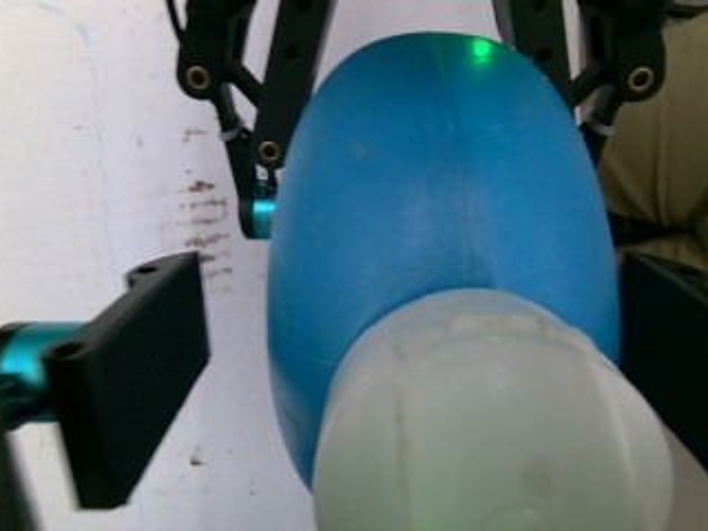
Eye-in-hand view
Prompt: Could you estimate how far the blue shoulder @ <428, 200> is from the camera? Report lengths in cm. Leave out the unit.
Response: 7.3

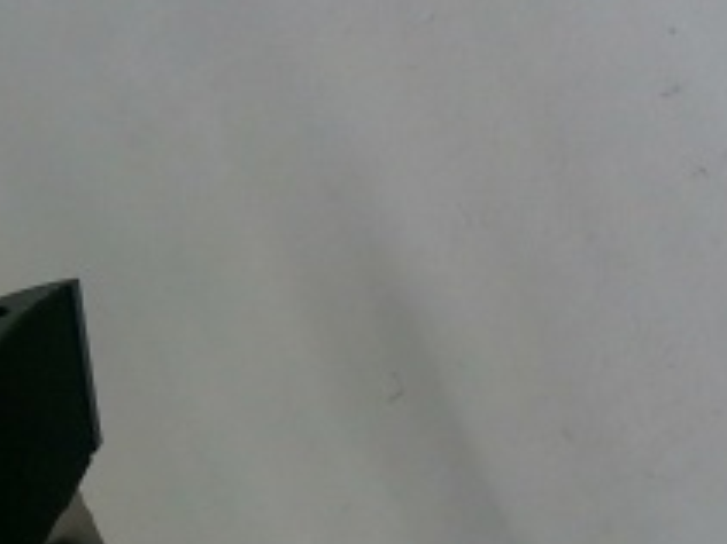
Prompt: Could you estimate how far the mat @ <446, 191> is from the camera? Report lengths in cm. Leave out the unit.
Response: 23.4

